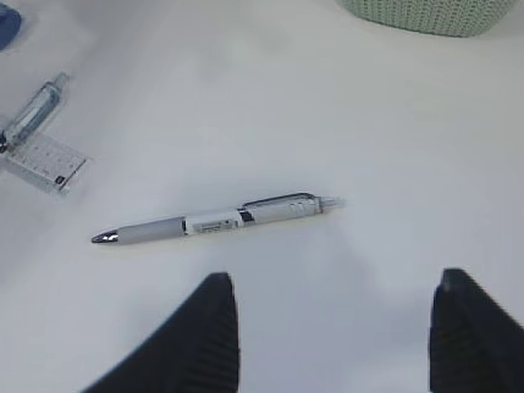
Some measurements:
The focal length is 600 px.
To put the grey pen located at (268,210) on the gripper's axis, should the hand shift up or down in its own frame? down
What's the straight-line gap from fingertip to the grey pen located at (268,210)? ~25.0 cm
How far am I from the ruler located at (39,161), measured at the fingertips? ~32.7 cm
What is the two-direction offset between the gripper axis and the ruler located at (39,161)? 18.2 cm to the left; 8.6 cm down
